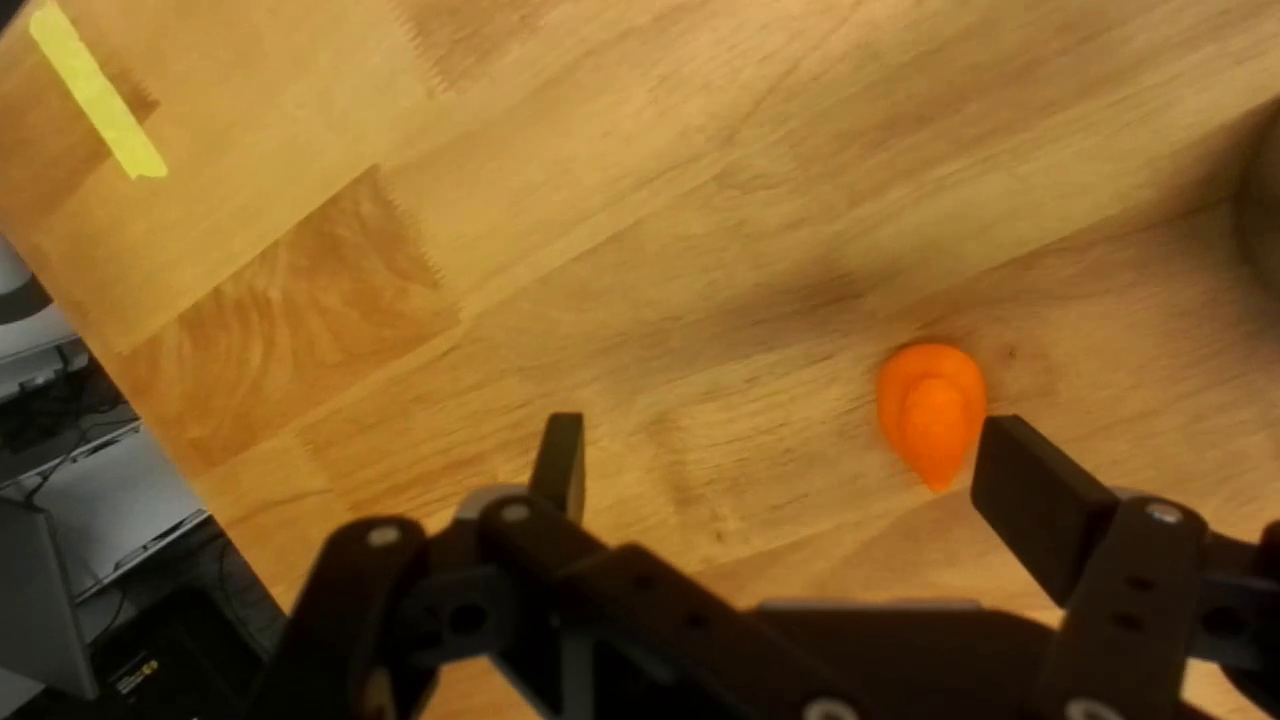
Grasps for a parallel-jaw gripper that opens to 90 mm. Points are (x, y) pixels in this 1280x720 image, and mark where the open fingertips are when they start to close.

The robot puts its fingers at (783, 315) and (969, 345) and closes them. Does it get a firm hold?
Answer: No

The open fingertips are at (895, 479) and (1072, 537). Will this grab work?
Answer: No

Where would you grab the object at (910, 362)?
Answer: [[844, 382], [993, 428]]

